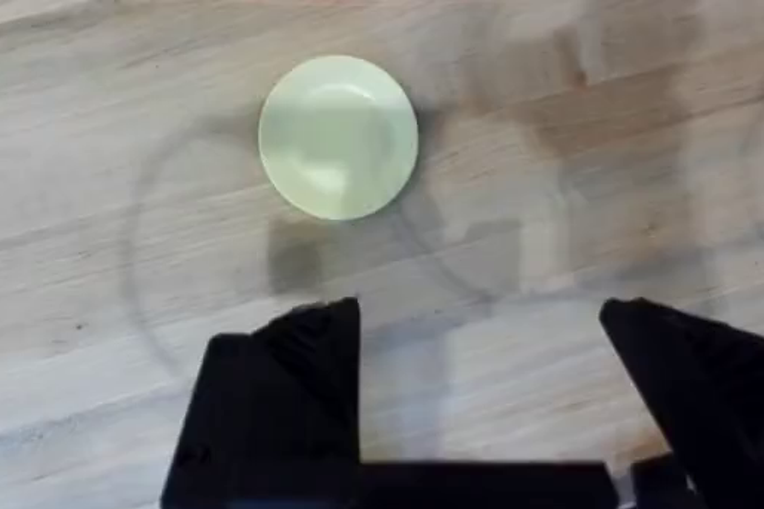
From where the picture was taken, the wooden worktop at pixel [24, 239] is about 15.3 inches away.
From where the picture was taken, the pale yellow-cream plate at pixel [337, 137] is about 15.4 inches away.
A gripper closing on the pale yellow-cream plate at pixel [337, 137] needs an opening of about 4.6 inches.
